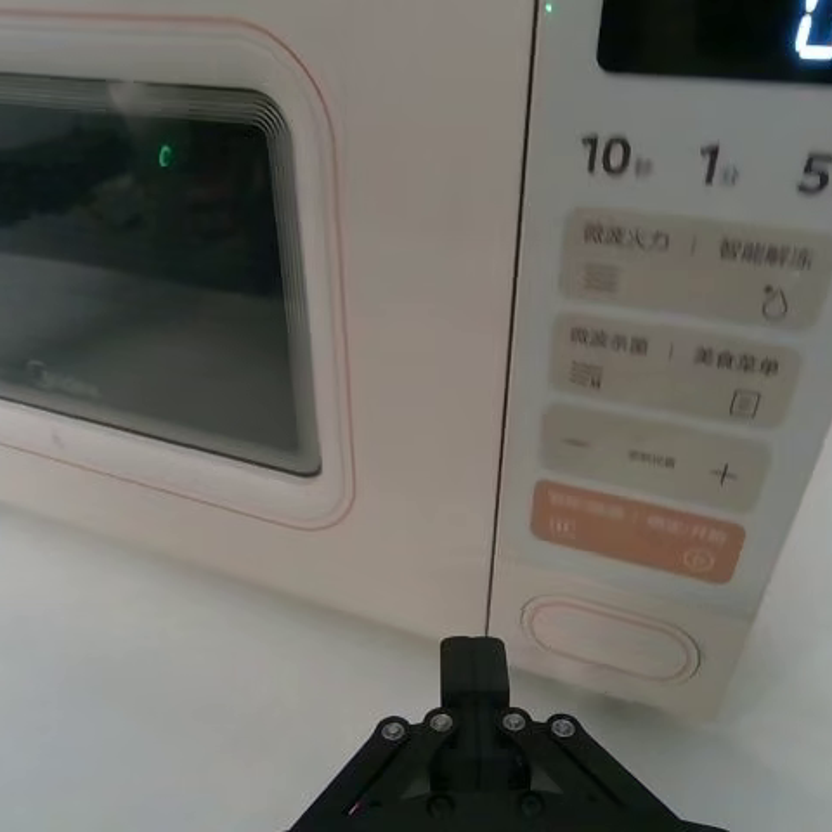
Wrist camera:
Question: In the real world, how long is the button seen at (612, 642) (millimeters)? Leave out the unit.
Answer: 57

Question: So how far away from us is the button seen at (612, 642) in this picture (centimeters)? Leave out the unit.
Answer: 22.3

